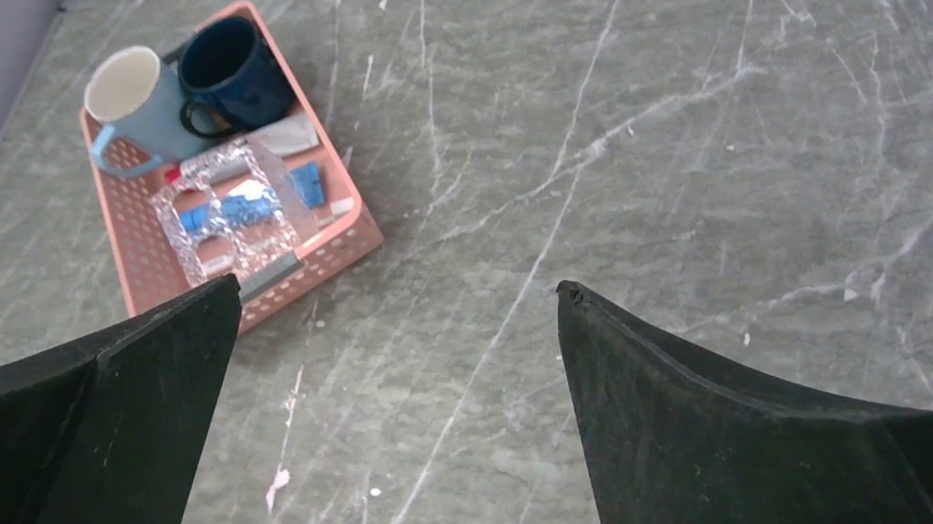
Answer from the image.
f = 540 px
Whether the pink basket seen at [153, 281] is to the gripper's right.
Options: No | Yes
No
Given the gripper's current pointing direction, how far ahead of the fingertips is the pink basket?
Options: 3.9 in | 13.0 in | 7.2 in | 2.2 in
7.2 in
